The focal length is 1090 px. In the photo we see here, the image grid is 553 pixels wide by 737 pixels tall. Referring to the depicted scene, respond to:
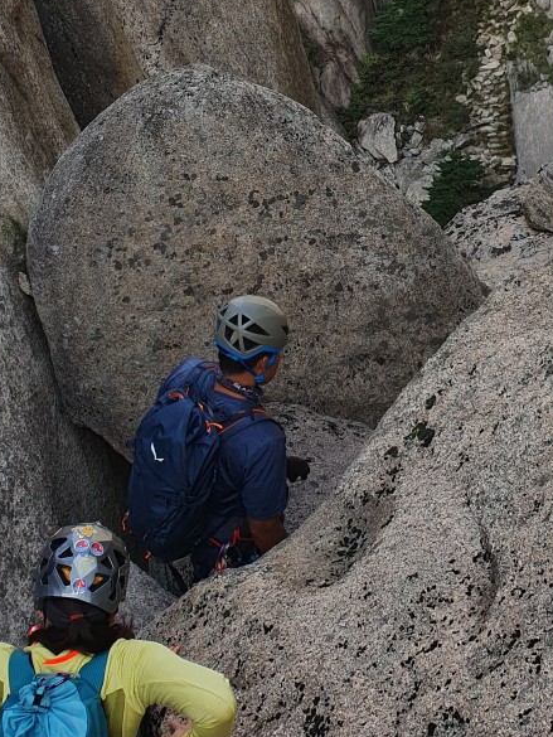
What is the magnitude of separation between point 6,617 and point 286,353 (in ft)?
9.13

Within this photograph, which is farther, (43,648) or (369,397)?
(369,397)

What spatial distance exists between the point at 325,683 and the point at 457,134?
124 ft

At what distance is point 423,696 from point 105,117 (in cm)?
547

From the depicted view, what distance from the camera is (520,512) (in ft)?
15.1

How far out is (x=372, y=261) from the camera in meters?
8.34

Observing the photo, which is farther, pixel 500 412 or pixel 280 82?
pixel 280 82

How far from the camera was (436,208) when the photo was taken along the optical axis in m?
32.2

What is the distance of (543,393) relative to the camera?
5.07 m

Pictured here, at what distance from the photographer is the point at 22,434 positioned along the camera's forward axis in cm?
774

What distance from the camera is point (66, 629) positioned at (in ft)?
14.0

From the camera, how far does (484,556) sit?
184 inches

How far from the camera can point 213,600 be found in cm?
544

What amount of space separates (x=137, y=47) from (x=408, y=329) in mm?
6777

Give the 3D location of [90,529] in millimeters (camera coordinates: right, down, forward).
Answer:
(-730, 616, 4362)

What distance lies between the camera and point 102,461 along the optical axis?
8.90 metres

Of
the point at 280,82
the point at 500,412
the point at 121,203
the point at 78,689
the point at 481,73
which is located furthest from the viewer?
the point at 481,73

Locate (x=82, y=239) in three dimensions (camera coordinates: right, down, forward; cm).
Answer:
(-147, -97, 813)

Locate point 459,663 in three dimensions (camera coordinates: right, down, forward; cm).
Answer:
(67, 107, 426)

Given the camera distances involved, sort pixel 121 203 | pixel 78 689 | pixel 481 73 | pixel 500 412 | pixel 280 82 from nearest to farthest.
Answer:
pixel 78 689 < pixel 500 412 < pixel 121 203 < pixel 280 82 < pixel 481 73

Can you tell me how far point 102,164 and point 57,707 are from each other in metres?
4.94

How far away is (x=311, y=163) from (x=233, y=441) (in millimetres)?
3078

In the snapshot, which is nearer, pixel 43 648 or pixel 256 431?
pixel 43 648
